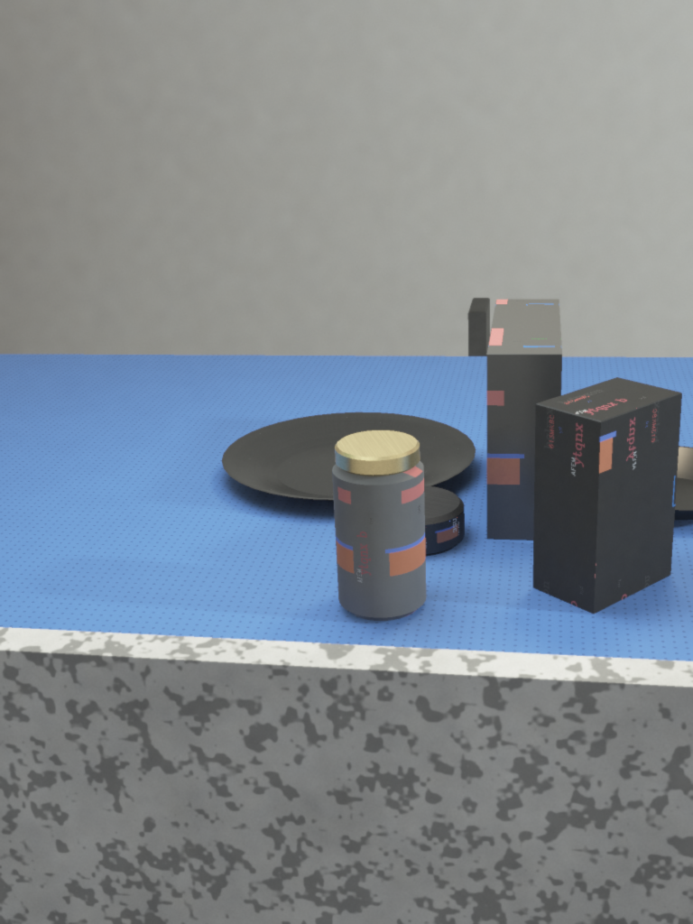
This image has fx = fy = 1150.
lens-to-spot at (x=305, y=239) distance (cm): 375.0
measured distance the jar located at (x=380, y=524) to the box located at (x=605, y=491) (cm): 16.7
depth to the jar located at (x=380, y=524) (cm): 84.6
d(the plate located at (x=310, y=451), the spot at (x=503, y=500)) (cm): 29.7
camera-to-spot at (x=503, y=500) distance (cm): 99.7
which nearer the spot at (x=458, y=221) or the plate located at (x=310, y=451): plate located at (x=310, y=451)
